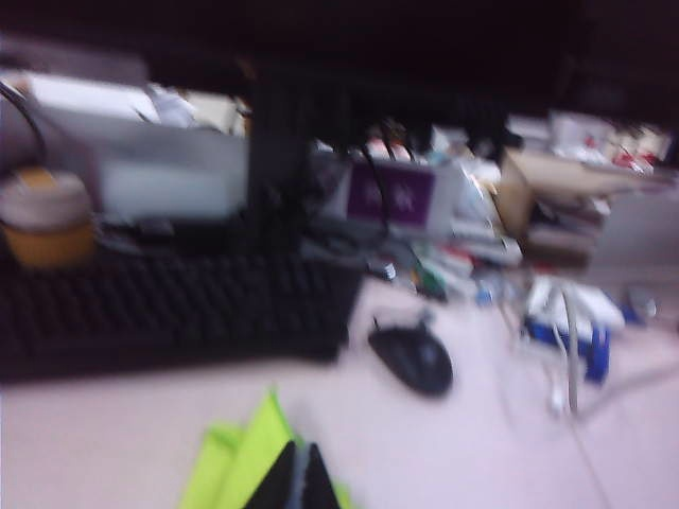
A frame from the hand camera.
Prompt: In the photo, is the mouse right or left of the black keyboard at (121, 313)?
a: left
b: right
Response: b

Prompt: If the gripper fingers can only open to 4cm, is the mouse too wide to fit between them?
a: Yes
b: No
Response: a

